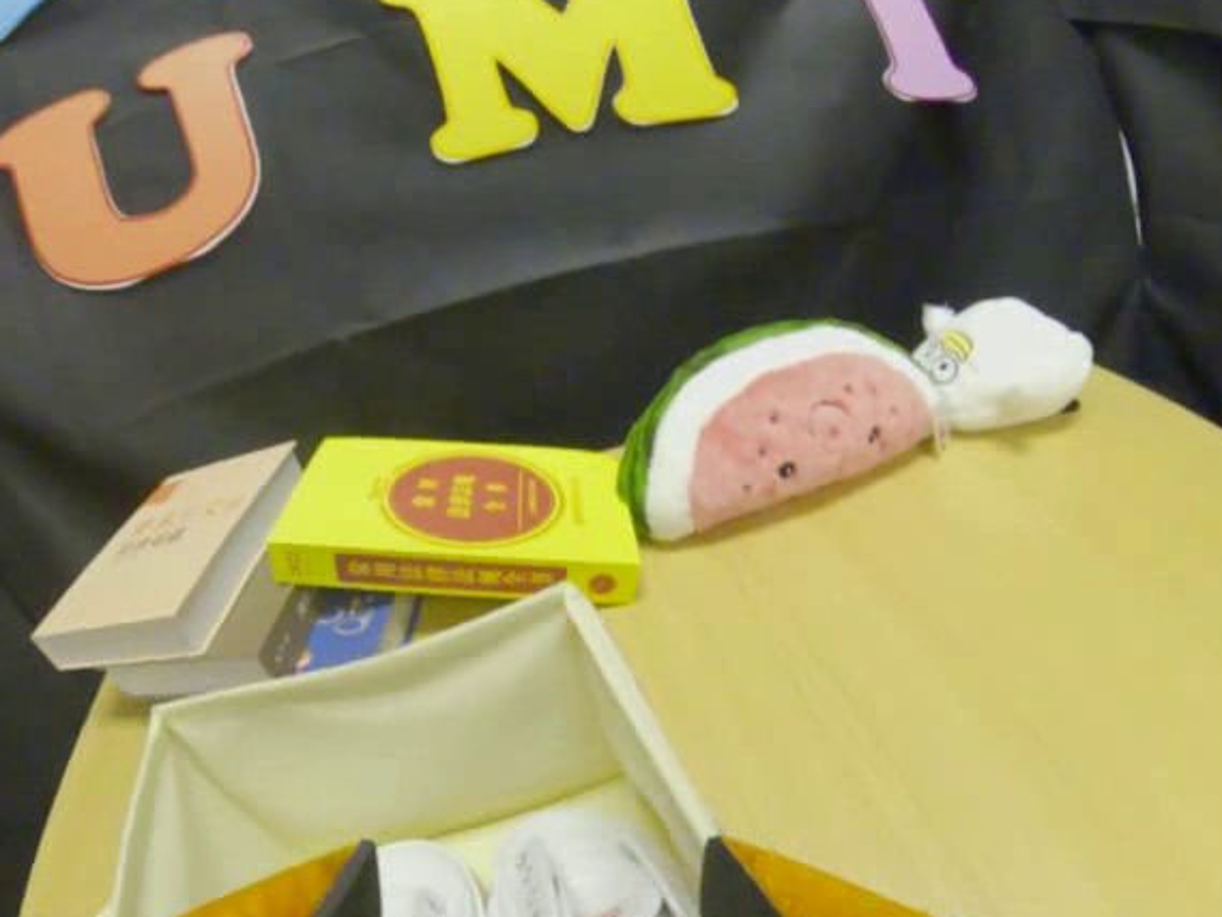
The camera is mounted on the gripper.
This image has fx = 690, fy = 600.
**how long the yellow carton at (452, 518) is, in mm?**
259 millimetres.

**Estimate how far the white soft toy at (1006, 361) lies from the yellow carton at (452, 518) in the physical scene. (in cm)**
52.2 centimetres.

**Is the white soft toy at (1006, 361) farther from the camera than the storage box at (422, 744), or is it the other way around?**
The white soft toy.

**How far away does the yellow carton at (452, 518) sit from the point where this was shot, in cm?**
49.4 centimetres.

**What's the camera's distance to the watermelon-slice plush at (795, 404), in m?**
0.494 metres.

